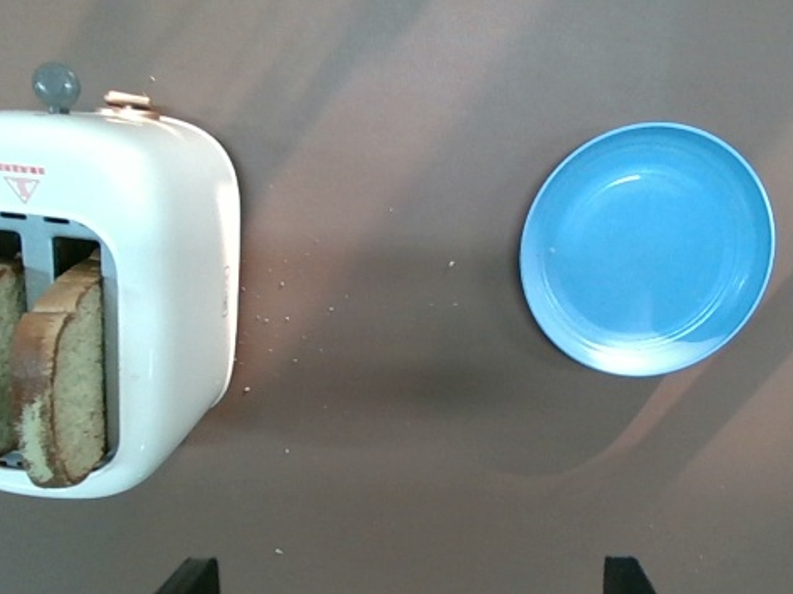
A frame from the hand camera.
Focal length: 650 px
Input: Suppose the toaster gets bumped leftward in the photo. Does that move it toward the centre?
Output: no
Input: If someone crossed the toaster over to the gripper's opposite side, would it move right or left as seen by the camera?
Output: right
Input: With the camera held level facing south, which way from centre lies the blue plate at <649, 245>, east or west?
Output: west
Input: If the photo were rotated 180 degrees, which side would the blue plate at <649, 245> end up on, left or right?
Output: left
